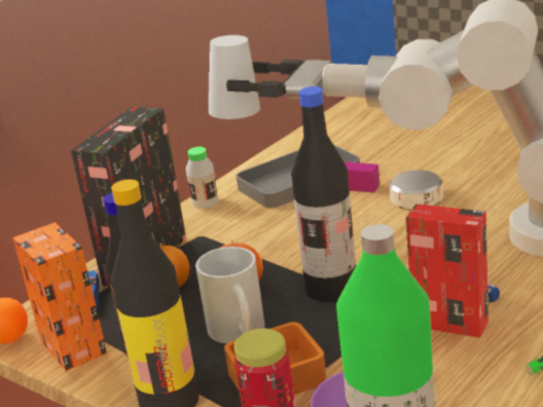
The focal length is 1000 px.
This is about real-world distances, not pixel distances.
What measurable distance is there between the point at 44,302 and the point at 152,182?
0.298 m

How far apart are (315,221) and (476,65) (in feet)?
0.978

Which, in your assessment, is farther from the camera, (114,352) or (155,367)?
(114,352)

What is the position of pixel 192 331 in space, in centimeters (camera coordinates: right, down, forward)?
(-10.9, 17.7, 137.6)

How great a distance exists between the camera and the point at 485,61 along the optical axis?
52.78 inches

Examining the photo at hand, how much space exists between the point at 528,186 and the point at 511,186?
0.247 metres

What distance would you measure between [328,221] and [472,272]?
207 mm

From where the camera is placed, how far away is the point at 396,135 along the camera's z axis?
1.892 m

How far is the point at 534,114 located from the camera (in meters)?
1.374

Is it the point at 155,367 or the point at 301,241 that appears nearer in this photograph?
the point at 155,367

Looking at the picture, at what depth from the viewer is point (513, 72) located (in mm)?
1337

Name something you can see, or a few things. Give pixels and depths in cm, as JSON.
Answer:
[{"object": "jar", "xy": [265, 390], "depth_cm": 109.2}, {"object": "block", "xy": [363, 177], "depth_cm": 168.3}, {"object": "bottle", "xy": [151, 315], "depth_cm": 114.1}]

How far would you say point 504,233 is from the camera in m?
1.518

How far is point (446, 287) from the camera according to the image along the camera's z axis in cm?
127.5

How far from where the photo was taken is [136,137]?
4.784 feet

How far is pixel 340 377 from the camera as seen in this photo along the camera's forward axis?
1201 millimetres

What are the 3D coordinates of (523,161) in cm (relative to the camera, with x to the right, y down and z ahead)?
(34.6, -5.7, 139.2)
